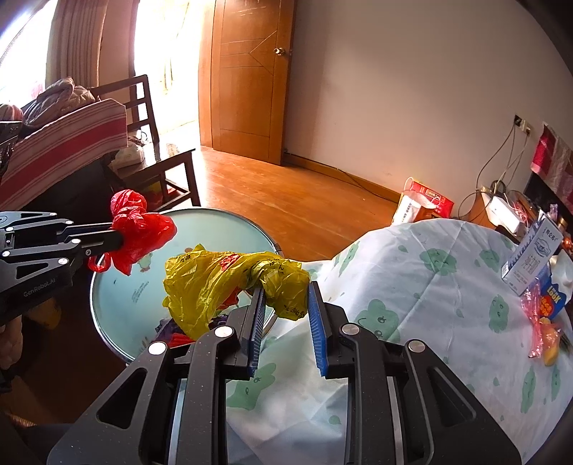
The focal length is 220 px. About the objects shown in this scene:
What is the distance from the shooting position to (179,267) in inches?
5.01

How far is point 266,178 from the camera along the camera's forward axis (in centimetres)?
164.5

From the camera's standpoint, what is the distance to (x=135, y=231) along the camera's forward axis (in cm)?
15.7

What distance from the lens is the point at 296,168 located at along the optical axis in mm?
1817

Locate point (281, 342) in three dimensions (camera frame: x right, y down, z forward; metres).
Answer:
(-0.002, 0.111, 0.208)

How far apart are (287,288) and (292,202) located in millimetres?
1339

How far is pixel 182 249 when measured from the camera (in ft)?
1.040

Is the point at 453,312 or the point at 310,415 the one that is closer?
the point at 310,415

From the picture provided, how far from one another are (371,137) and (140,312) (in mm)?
1656

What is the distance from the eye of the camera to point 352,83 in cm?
124.4

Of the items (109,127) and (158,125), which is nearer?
(109,127)

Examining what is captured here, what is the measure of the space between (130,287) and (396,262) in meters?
0.345

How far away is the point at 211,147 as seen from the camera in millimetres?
2115

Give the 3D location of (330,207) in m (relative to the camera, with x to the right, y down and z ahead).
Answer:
(0.310, -0.175, 1.419)

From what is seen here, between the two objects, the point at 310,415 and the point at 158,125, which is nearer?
the point at 310,415

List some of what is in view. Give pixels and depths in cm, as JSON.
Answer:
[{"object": "yellow bag", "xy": [222, 283], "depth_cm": 11.8}]

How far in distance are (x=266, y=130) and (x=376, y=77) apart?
98.4 centimetres

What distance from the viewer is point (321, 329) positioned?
7.9cm
